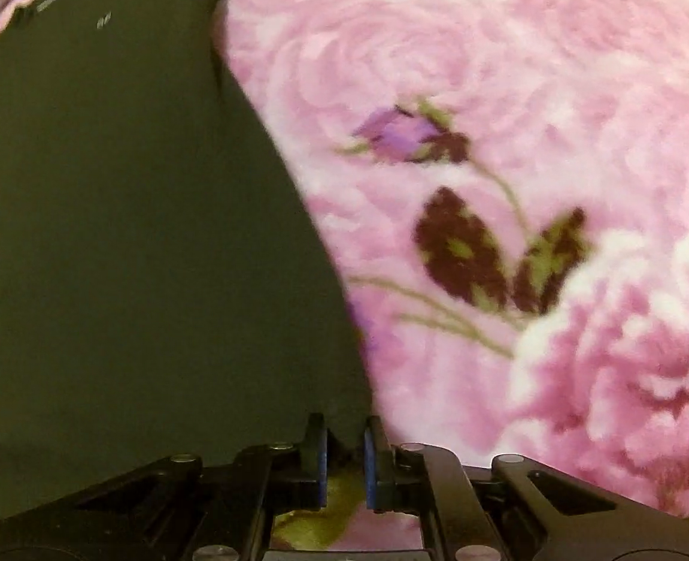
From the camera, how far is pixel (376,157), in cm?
The depth is 20.6 centimetres.
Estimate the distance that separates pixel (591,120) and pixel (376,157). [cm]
Best guess: 10.8 centimetres.
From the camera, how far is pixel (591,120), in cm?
Estimated at 18.3 centimetres.
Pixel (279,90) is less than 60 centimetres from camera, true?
yes
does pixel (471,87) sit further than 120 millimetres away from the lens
yes
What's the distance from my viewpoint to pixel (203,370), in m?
Pixel (203,370) sits about 0.169 metres away.
